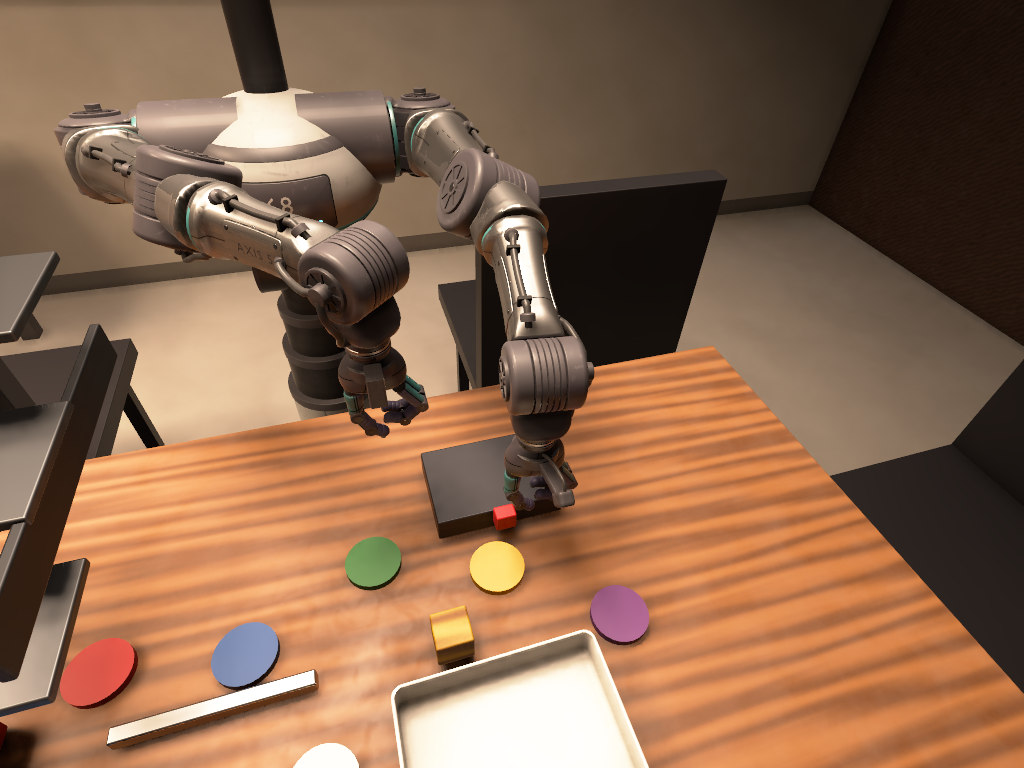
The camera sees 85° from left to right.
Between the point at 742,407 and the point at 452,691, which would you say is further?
the point at 742,407

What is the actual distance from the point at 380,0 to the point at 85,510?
6.132 feet

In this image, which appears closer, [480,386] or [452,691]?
[452,691]

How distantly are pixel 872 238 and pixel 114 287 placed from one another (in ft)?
10.870

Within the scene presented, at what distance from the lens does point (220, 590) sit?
55.2cm

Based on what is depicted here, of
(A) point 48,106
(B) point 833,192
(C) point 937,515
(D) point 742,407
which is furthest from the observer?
(B) point 833,192

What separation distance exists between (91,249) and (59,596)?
225.1 cm

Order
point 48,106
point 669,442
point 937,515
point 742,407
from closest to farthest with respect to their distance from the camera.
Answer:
1. point 669,442
2. point 742,407
3. point 937,515
4. point 48,106

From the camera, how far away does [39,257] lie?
1.301 feet

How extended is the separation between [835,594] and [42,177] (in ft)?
8.197

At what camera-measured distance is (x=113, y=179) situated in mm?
548

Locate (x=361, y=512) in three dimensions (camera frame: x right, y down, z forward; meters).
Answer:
(-0.167, 0.143, 0.624)

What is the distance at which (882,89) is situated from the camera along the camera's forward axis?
2488 millimetres

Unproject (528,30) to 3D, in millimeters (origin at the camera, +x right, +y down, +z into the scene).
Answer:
(60, -1283, 2040)

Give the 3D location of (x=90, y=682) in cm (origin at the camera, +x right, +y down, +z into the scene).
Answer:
(-36.0, 25.5, 48.0)

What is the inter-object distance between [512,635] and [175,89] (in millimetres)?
2097

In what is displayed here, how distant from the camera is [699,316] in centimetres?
220.3

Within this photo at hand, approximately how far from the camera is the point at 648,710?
1.597 feet

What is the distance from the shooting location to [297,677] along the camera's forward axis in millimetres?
483

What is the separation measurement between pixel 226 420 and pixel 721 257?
2.116m

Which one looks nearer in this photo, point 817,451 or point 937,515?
point 937,515

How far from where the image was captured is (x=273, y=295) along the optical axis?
2.204 m

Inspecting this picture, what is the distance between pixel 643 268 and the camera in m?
1.070
